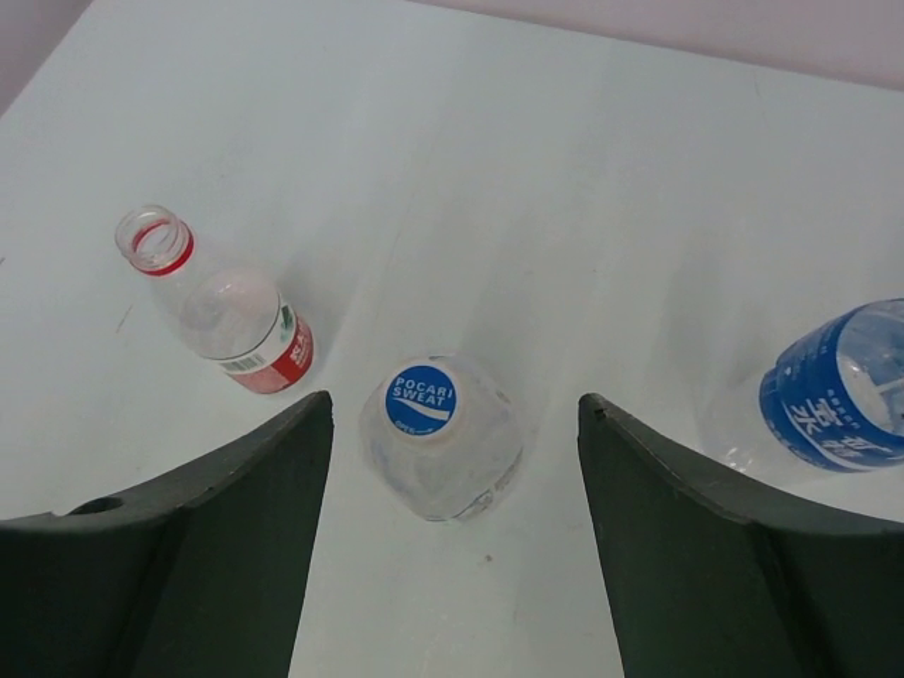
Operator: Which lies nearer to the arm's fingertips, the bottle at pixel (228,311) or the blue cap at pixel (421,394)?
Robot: the blue cap
